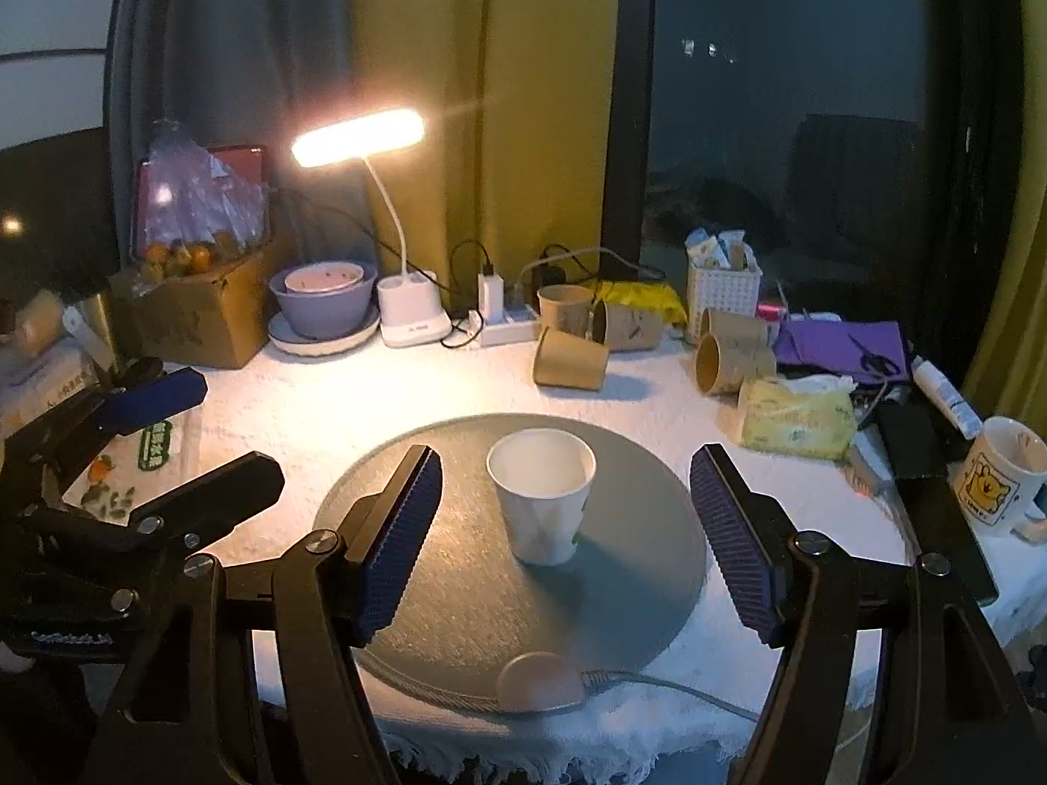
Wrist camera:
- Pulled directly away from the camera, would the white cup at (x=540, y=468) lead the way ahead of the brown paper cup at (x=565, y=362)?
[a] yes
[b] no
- [b]
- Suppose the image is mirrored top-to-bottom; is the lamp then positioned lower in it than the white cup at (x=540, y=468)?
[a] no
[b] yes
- [b]
